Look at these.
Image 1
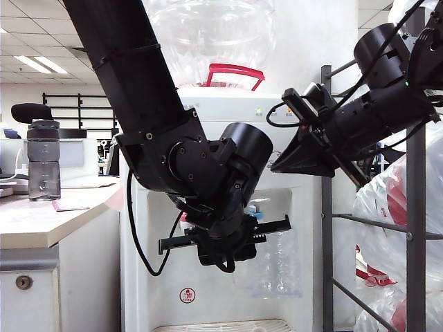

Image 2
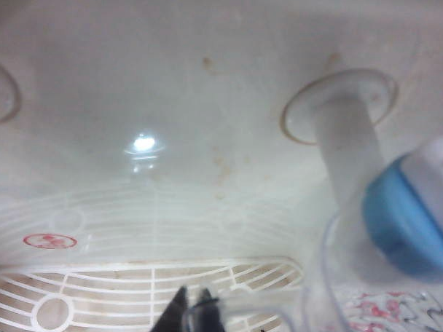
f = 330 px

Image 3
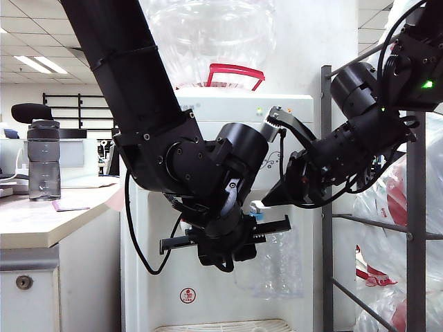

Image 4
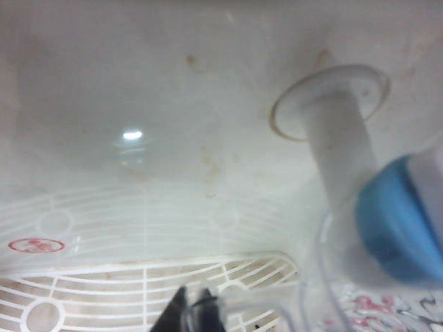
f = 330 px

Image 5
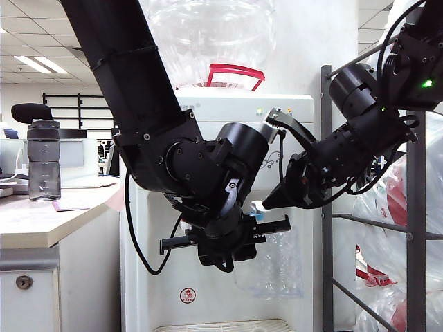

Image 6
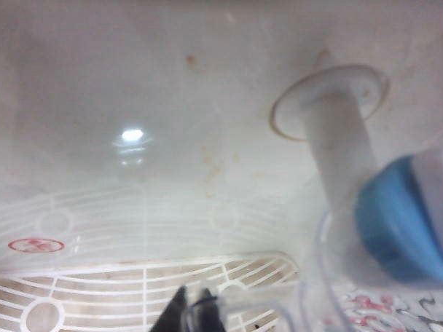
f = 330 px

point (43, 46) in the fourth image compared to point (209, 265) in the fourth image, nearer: point (43, 46) in the fourth image
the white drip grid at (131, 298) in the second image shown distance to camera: 23 cm
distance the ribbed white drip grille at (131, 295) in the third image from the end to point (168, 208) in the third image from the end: 10 cm
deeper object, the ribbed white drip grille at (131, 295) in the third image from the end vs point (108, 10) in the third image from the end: the ribbed white drip grille at (131, 295) in the third image from the end
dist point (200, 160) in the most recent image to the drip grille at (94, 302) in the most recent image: 15 cm
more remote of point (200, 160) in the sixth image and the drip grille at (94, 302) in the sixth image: the drip grille at (94, 302) in the sixth image
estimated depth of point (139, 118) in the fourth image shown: 9 cm
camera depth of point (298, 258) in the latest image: 25 cm
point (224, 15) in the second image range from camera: 7 cm
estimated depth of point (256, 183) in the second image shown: 14 cm
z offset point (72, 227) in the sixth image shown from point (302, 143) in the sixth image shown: 4 cm
